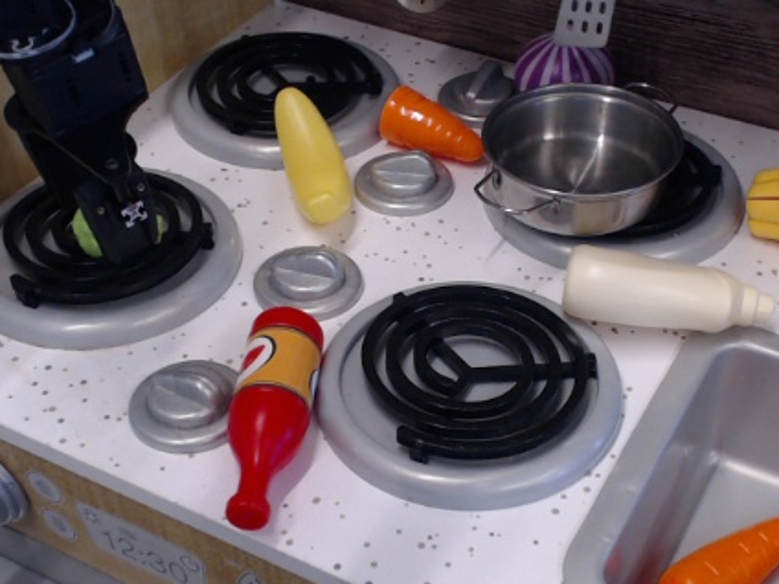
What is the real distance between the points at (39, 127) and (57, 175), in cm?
6.0
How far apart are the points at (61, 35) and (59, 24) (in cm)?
0.7
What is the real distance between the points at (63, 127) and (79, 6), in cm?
5.0
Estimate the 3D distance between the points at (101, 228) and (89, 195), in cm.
1.8
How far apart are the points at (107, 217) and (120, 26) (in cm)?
7.9
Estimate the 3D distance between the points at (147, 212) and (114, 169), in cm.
4.2
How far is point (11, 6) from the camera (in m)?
0.425
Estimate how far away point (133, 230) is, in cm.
50.6
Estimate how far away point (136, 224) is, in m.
0.505
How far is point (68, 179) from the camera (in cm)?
53.8
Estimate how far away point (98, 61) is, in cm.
45.9
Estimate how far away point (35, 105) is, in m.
0.459
